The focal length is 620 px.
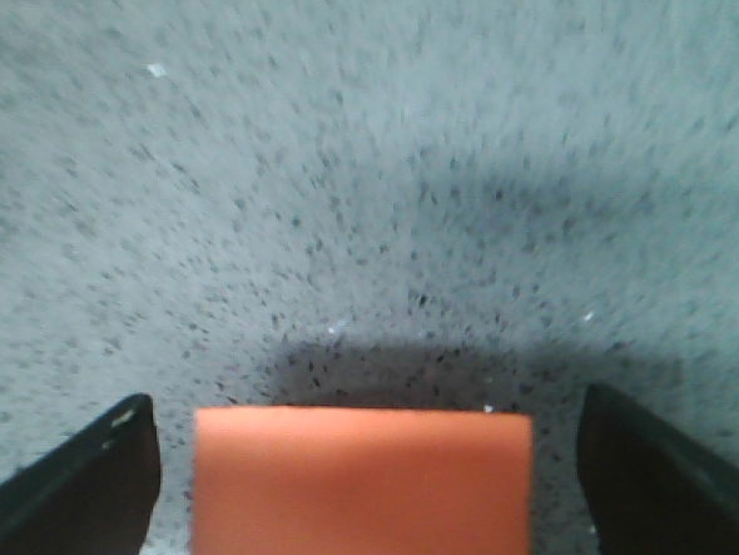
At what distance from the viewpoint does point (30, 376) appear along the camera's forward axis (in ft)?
0.56

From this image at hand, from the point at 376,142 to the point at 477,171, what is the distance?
0.03m

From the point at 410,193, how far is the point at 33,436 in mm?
123

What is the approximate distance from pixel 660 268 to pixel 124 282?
5.93 inches

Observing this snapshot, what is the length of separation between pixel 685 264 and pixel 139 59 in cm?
17.2

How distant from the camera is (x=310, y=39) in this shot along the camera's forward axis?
0.622 feet

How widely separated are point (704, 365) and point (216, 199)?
0.469 ft

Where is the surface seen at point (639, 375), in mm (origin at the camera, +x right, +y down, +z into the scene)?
(73, 26, 168)

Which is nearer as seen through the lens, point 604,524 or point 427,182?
point 604,524

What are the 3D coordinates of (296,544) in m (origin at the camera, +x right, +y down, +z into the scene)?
(-0.012, 0.044, 0.104)

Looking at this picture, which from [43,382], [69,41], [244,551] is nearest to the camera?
[244,551]

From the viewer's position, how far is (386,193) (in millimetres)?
179

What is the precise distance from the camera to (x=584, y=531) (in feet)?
0.53

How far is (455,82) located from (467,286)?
0.205ft

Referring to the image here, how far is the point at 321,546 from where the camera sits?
10.3 centimetres

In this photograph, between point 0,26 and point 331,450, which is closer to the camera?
point 331,450

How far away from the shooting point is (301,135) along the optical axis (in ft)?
0.60

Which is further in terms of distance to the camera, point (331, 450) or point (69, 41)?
point (69, 41)

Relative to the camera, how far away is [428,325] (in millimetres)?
172

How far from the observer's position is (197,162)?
0.18 m

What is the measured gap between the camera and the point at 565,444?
0.17 meters

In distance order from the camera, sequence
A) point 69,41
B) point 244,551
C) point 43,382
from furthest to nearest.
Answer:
1. point 69,41
2. point 43,382
3. point 244,551

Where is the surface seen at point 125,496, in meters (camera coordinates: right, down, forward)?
(-0.038, 0.034, 0.098)
